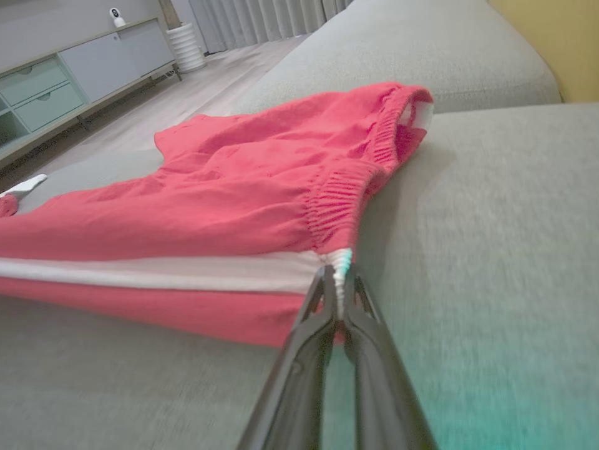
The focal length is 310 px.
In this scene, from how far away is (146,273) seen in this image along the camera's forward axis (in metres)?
0.14

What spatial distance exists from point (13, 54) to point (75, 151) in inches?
28.99

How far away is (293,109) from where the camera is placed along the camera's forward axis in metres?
0.25

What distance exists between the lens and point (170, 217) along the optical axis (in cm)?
14.8

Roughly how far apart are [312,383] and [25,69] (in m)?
2.56

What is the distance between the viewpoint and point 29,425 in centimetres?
14.2

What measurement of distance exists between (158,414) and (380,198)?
0.15 metres

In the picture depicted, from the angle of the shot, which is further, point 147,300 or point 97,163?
point 97,163

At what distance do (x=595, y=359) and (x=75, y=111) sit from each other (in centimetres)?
267.9

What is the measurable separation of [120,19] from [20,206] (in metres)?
3.11

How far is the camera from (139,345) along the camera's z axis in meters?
0.15

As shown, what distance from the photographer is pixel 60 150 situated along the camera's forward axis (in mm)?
2156

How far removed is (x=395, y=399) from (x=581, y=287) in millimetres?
107

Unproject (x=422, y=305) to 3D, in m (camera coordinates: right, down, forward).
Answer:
(0.052, 0.034, 0.123)

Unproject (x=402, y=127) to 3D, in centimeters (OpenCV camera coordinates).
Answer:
(6.8, -6.5, 20.3)

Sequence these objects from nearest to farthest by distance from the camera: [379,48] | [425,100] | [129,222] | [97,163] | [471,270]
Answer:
[471,270], [129,222], [425,100], [97,163], [379,48]

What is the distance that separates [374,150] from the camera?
0.18 m

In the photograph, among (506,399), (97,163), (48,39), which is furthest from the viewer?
(48,39)

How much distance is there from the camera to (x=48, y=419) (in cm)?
14.1

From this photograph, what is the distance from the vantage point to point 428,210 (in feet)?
0.54

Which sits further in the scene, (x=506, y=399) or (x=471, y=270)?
(x=471, y=270)

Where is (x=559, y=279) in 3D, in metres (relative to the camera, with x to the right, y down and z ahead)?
(0.107, 0.022, 0.112)
